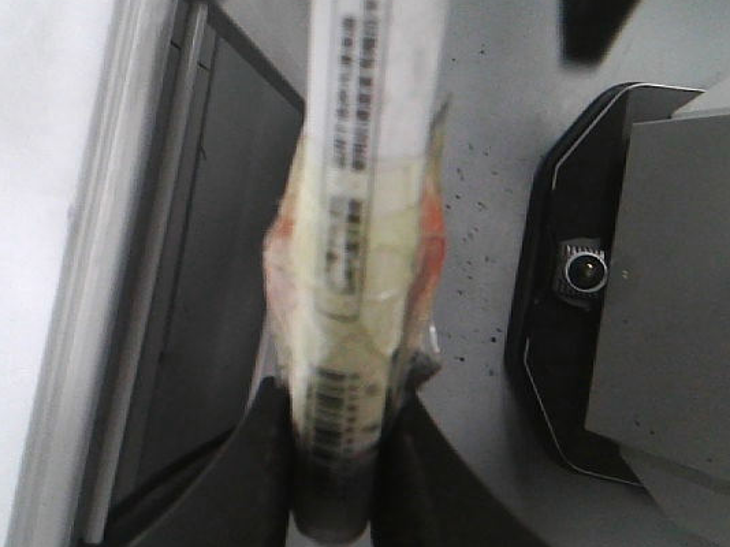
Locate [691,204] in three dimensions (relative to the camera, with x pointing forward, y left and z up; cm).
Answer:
(67.7, -31.9, 6.8)

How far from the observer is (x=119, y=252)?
0.780 ft

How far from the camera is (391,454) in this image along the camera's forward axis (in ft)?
0.306

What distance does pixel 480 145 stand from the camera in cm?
101.9

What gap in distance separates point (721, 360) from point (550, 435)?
0.330 meters

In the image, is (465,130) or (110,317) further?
(465,130)

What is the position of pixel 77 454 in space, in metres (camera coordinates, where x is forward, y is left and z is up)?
(0.241, 0.102, -0.064)

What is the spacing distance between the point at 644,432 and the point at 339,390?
0.689m

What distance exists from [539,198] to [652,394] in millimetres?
352

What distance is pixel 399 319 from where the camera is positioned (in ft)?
0.267

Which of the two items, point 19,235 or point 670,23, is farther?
point 670,23

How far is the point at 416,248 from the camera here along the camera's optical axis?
0.255 feet

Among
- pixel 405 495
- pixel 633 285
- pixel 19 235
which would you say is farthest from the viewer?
pixel 633 285

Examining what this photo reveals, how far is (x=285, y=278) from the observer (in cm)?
8.5

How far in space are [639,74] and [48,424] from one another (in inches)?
38.30

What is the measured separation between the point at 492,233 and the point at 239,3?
690mm

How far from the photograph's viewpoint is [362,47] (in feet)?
0.214

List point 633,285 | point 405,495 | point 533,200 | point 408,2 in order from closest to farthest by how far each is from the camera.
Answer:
point 408,2
point 405,495
point 633,285
point 533,200

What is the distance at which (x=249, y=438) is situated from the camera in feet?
0.301

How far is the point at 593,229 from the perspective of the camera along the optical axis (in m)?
0.861

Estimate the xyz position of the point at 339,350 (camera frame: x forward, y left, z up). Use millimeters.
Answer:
(82, 3, -9)

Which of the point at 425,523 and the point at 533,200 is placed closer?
the point at 425,523
